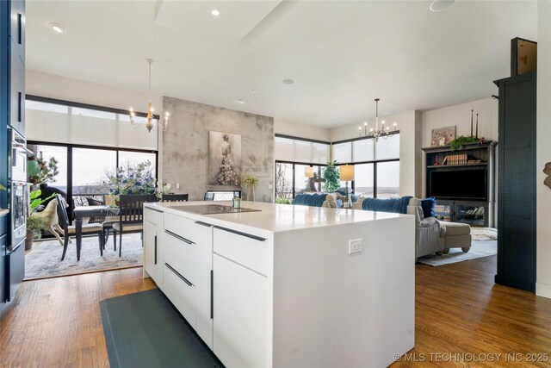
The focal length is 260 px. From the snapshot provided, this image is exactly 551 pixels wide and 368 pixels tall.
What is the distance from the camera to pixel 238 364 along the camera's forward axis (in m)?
1.31

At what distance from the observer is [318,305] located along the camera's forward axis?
121 cm

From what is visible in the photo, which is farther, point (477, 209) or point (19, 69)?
point (477, 209)

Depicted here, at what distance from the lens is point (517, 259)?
110 inches

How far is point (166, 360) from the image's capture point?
5.32ft

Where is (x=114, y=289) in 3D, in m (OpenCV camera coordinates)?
(-1.69, 1.10, 2.75)

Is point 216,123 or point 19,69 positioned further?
point 216,123

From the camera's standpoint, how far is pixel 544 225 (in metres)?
2.58

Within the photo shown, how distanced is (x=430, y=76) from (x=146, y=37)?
4.91 meters

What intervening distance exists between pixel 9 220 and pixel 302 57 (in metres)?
4.12

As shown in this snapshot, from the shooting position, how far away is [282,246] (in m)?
1.08

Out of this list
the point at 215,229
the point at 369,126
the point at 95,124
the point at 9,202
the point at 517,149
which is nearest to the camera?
the point at 215,229

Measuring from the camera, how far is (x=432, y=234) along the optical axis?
3.90 meters

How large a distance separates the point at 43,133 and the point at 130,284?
4.20 metres

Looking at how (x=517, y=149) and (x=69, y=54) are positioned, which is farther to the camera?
(x=69, y=54)

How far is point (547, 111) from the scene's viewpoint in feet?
8.39

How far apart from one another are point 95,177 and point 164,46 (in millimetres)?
3407

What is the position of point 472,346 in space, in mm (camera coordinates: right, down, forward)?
(1325, 1090, 1771)

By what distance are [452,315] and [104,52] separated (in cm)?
556

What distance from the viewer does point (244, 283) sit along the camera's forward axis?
4.10 ft

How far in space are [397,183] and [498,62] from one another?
3926 millimetres

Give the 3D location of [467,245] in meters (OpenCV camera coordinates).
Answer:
(3.13, 0.99, 4.28)

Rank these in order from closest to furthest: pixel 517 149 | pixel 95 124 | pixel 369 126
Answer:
pixel 517 149, pixel 95 124, pixel 369 126
